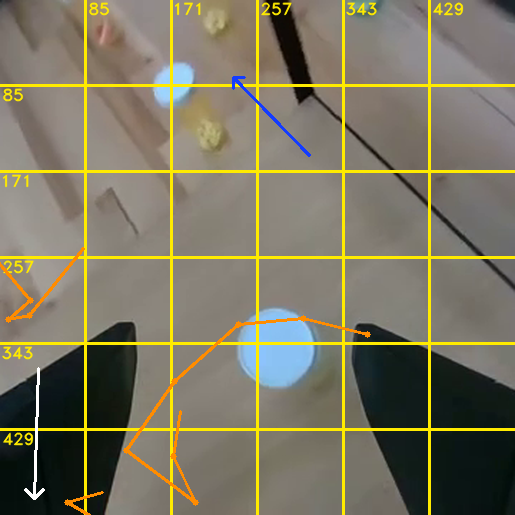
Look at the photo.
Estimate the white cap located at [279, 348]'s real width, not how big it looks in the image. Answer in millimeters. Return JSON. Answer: {"result_mm": 27}
